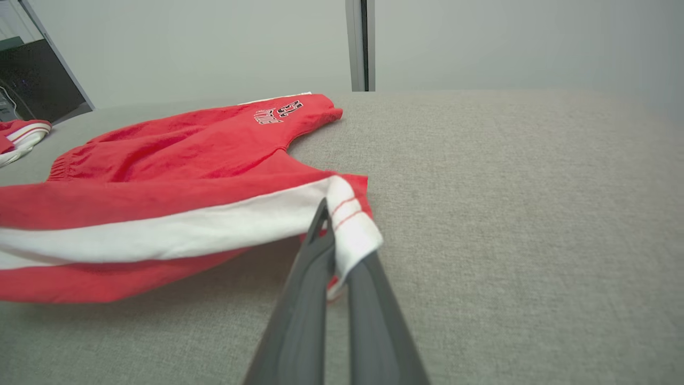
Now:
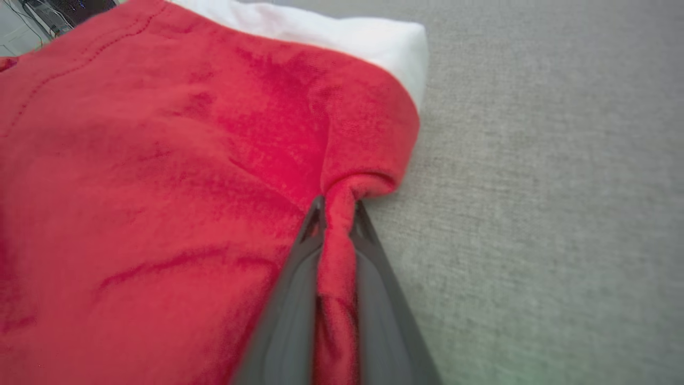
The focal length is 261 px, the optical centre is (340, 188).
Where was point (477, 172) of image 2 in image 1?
[319, 163]
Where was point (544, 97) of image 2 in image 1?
[352, 138]
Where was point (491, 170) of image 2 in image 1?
[324, 162]
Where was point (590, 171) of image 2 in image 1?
[358, 159]
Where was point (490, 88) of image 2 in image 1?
[332, 136]
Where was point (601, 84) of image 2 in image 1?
[375, 132]
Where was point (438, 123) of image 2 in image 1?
[308, 149]
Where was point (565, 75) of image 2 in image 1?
[363, 130]
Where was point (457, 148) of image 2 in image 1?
[314, 157]
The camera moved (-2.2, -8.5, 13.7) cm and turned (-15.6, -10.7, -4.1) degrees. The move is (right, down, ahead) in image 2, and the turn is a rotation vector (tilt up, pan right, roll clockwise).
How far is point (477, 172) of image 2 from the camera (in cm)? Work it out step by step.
Match in image 1: (319, 163)
Lens distortion: small
Corrected for the turn = (319, 163) rotated by (15.6, 10.7, 4.1) degrees = (373, 87)
Shift in x = 373 − 477 = -104 px
Pixels from centre = 373 − 340 = 33 px
Depth = (focal length × move right − pixels from centre × move ahead) / shift = (261 × (-2.2) − 33 × 13.7) / (-104) = (-574.2 − 452.1) / (-104) = -1026.3 / (-104) = 9.9 cm
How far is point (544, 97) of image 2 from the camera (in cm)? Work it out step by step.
Match in image 1: (352, 138)
Lens distortion: small
Corrected for the turn = (352, 138) rotated by (15.6, 10.7, 4.1) degrees = (413, 58)
Shift in x = 413 − 544 = -131 px
Pixels from centre = 413 − 340 = 73 px
Depth = (focal length × move right − pixels from centre × move ahead) / shift = (261 × (-2.2) − 73 × 13.7) / (-131) = (-574.2 − 1000.1) / (-131) = -1574.3 / (-131) = 12.0 cm
